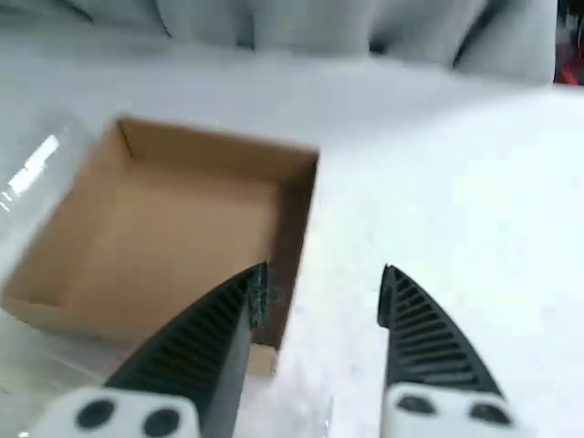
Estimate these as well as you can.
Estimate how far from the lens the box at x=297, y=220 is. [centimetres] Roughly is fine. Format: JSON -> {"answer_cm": 31}
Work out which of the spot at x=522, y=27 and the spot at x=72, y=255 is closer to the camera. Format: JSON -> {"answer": "spot at x=72, y=255"}
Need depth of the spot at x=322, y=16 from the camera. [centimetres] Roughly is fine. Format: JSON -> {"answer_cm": 34}
